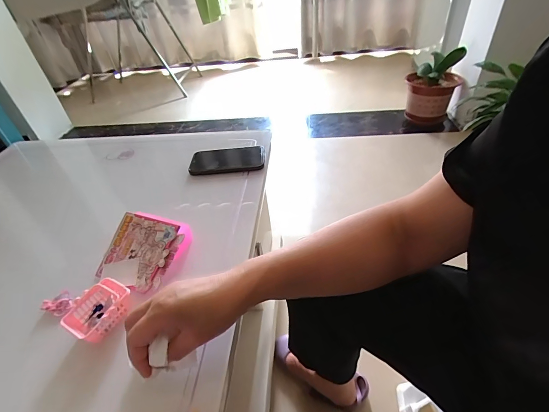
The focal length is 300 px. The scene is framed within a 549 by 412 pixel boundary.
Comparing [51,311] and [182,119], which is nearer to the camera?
[51,311]

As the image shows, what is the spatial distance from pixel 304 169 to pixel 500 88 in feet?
2.857

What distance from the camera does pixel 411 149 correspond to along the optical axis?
5.268ft

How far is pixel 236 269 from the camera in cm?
32.4

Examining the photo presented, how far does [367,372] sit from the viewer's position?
2.286 ft

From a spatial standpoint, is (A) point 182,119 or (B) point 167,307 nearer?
(B) point 167,307

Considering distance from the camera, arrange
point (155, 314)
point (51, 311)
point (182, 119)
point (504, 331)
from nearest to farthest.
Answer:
point (504, 331) → point (155, 314) → point (51, 311) → point (182, 119)

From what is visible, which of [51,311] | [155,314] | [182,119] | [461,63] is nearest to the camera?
[155,314]

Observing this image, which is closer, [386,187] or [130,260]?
[130,260]

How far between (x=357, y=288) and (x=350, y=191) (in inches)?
48.81

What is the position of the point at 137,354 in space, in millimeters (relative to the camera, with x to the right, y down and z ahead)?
(-131, 142, 289)

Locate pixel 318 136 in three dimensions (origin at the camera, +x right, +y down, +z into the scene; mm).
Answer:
(248, -395, 1717)

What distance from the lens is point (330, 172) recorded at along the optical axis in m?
1.483

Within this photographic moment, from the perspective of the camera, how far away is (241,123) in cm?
183.7

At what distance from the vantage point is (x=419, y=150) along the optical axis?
63.59 inches

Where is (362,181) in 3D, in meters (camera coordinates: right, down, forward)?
(0.452, -0.124, 1.552)

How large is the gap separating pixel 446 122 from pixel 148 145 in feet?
5.096

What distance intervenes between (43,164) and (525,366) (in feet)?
3.706

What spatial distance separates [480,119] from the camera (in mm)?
1156

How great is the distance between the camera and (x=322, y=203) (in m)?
1.495

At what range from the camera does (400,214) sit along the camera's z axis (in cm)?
33.7

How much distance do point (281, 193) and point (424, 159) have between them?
2.657ft

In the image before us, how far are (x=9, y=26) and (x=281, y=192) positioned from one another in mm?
1844
